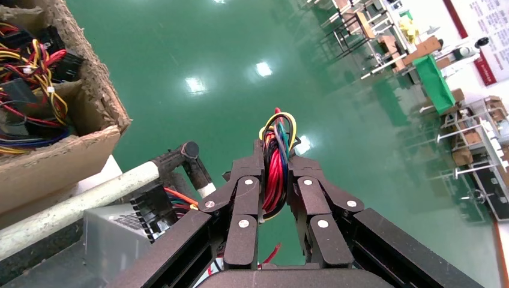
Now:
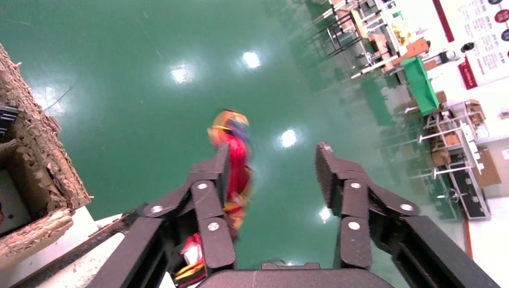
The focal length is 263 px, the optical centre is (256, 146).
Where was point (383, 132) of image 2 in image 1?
[400, 134]
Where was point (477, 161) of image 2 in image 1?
[501, 158]
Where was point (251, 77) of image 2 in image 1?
[263, 81]
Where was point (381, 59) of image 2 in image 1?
[391, 58]
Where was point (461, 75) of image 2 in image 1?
[477, 71]
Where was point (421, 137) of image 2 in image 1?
[439, 136]
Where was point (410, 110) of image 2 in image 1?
[425, 109]
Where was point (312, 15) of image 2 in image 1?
[319, 20]
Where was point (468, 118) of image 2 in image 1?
[488, 115]
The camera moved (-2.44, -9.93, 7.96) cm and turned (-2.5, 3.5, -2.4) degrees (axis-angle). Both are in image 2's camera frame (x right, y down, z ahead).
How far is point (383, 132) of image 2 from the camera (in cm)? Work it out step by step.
Match in image 1: (400, 134)
Lens distortion: small
Without the rotation = (400, 134) rotated by (2.5, -3.5, 2.4) degrees = (381, 129)
Parallax in y = 129 - 132 = -3 px, too small to triangulate
Depth by eye ≈ 429.0 cm
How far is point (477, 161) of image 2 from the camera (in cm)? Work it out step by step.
Match in image 1: (501, 158)
Lens distortion: small
Without the rotation = (501, 158) rotated by (2.5, -3.5, 2.4) degrees = (472, 156)
Parallax in x = 472 - 477 = -5 px, too small to triangulate
Depth by eye ≈ 538.7 cm
